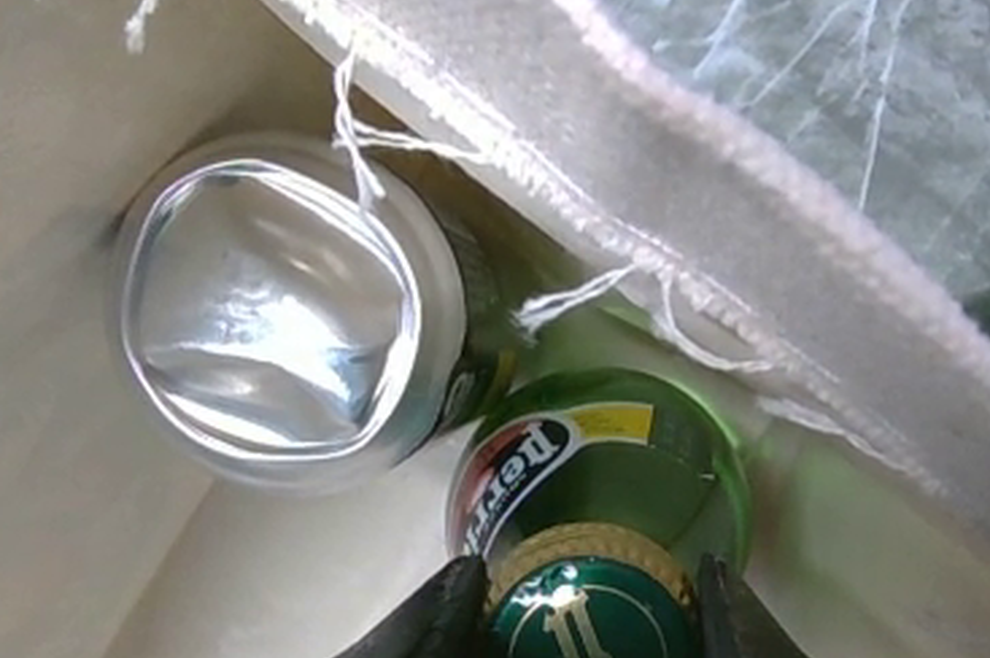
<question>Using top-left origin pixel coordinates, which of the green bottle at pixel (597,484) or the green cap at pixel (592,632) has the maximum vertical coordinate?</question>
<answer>The green cap.</answer>
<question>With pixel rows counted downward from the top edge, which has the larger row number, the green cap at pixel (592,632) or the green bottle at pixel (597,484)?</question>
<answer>The green cap.</answer>
